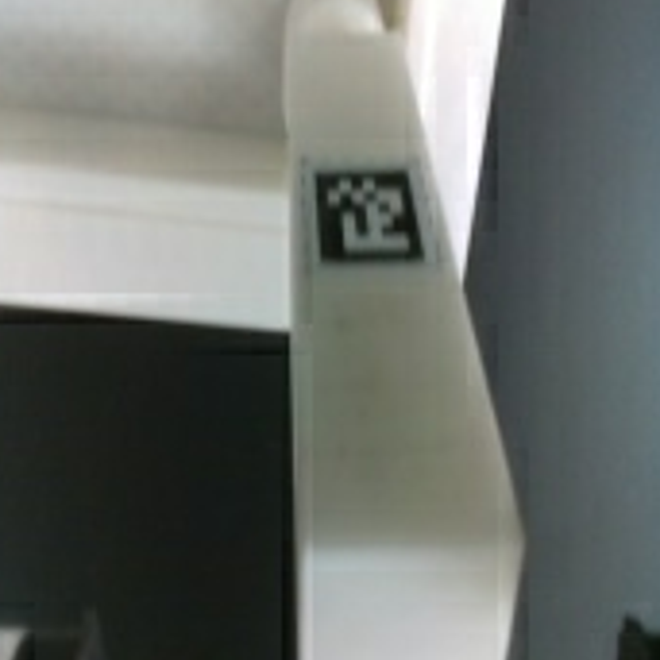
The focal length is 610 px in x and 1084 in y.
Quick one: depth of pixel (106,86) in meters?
0.206
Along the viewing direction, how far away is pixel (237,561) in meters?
0.274
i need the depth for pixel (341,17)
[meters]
0.177
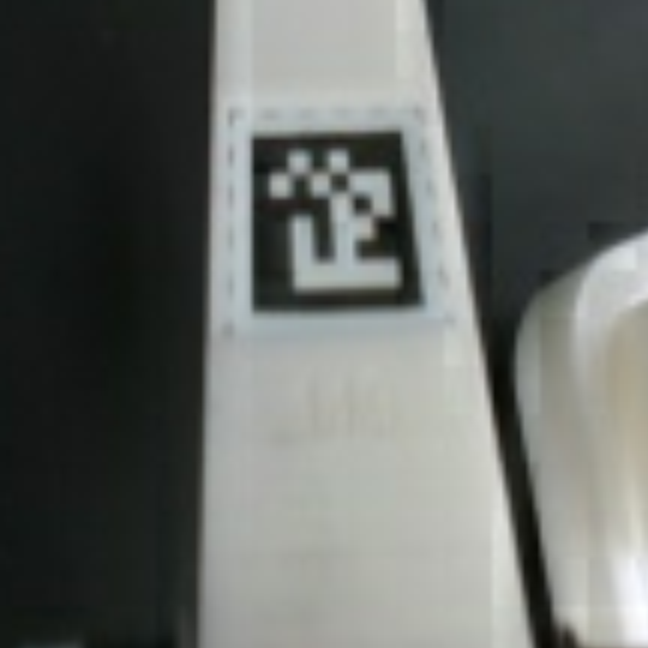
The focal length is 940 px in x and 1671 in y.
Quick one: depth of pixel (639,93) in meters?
0.250
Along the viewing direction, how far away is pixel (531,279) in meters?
0.240
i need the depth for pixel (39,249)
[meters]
0.217
